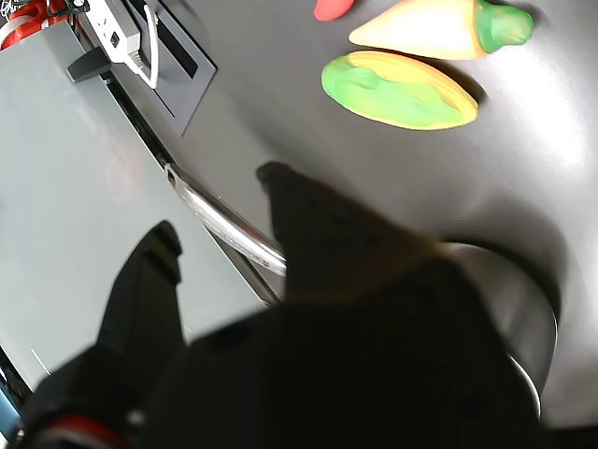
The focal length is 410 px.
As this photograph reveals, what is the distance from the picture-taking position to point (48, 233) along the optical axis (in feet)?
1.58

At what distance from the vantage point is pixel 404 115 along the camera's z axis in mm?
255

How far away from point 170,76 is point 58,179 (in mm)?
227

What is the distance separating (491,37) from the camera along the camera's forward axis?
0.617 feet

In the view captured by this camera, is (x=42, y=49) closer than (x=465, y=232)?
No

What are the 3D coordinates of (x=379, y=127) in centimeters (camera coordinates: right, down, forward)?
(7.5, -8.3, 32.3)

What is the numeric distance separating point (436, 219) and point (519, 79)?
15.0 centimetres

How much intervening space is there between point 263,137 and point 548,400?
0.44 metres

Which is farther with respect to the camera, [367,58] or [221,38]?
[221,38]

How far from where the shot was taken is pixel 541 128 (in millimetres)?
225

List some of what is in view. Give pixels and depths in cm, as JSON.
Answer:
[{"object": "pan handle", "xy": [224, 220], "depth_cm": 35.4}]

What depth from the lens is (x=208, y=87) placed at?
0.44 metres

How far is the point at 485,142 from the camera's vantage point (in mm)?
264

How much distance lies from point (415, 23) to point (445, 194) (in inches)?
5.85

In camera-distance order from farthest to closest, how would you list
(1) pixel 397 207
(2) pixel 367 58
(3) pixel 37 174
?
(3) pixel 37 174 > (1) pixel 397 207 > (2) pixel 367 58

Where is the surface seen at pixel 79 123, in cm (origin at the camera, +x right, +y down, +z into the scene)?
(-33.1, -16.5, 54.8)

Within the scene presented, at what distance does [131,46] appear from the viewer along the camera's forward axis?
1.510 feet

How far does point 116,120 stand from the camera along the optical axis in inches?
22.97
